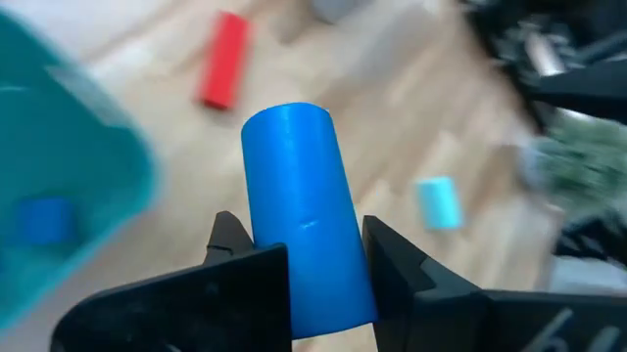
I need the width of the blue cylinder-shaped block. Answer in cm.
2.9 cm.
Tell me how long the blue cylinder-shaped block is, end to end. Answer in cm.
6.2 cm.
